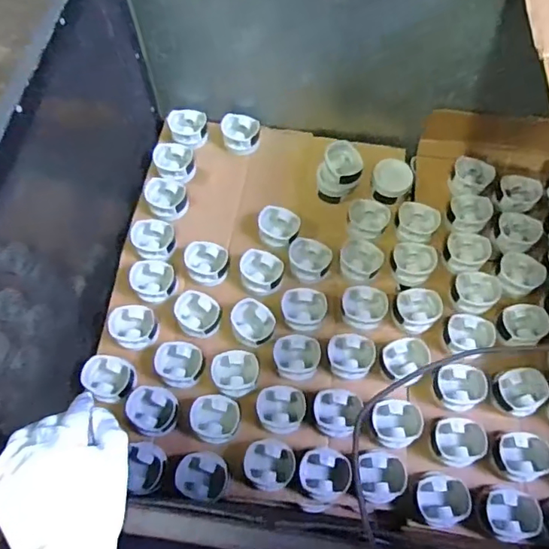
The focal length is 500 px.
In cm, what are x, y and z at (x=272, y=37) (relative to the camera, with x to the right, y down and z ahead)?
(-0.3, -41.3, 86.4)

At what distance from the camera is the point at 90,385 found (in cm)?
80.7

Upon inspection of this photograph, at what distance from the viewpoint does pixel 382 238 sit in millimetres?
921

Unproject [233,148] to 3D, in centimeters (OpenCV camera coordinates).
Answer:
(-8.3, -25.4, 100.5)

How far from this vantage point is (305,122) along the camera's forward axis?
1.03 meters

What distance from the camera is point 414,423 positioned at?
786 millimetres

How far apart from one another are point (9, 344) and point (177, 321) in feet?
1.61

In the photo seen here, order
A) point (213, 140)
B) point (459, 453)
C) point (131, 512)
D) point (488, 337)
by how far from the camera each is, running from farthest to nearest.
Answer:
point (213, 140)
point (488, 337)
point (459, 453)
point (131, 512)

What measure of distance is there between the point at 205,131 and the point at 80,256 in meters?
0.38

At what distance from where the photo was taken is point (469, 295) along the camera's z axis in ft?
2.85

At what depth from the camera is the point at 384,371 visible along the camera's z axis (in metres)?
0.82

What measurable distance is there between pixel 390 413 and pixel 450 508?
6.03 inches

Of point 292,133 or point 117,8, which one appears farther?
point 292,133

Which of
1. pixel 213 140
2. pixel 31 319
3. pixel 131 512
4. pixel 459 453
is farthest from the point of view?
pixel 31 319

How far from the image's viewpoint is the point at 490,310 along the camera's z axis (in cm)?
85.3

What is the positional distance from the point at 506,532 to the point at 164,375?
1.836 feet

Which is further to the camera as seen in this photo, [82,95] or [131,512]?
[82,95]

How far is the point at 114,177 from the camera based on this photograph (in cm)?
97.4

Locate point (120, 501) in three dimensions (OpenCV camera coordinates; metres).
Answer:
(-0.122, 0.180, 0.398)

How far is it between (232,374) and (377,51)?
60.6cm

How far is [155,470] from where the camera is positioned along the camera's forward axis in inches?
29.95

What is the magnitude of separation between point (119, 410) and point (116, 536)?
1.456 ft

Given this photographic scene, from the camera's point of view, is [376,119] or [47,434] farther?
[376,119]
